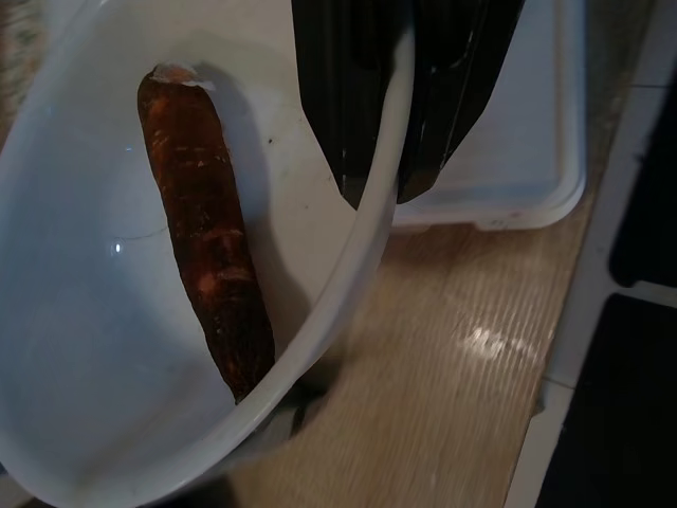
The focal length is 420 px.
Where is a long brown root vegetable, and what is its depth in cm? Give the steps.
Pixel: (213, 255)
Edge pixels: (171, 241), (243, 222)
Size in pixels = sqrt((243 - 171)^2 + (241 - 222)^2) = 74 px
Actual size ≈ 2.2 cm
Depth = focal length * actual size / size in pixels = 420 * 2.2 / 74 = 12.5 cm
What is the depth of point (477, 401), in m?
0.184
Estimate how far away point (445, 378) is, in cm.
19.0
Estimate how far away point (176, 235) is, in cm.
12.8
